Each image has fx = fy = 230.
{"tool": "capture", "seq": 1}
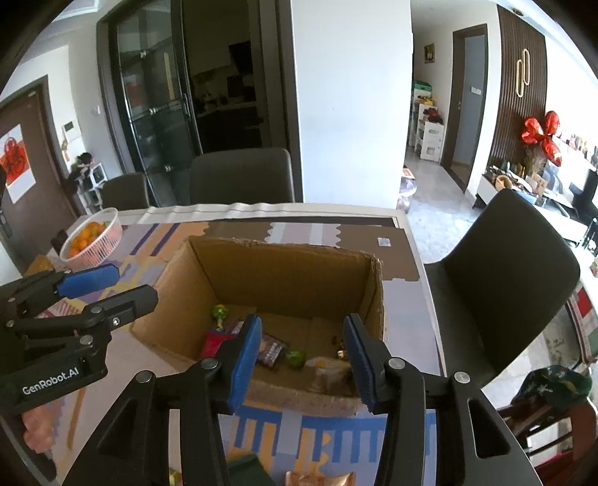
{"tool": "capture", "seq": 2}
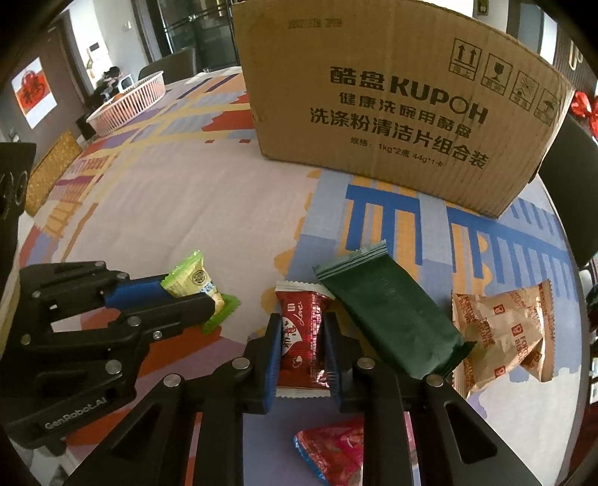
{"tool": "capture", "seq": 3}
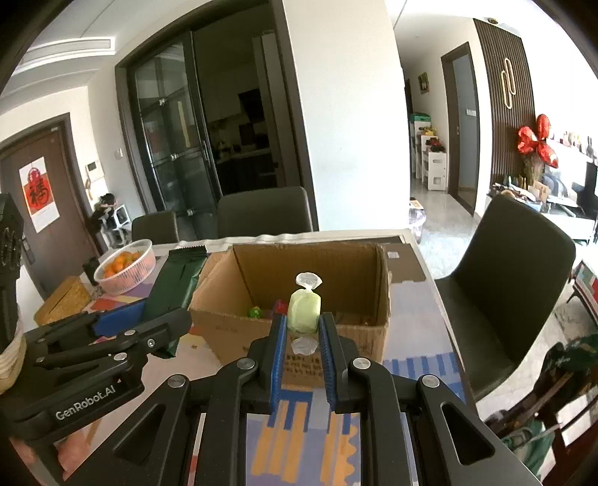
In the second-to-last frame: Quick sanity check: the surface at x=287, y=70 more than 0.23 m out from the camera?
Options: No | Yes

No

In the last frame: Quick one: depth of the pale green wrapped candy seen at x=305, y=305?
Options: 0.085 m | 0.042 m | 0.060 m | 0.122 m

0.122 m

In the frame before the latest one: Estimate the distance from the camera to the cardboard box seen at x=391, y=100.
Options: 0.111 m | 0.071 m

0.111 m

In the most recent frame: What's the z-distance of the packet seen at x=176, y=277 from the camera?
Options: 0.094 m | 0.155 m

0.155 m

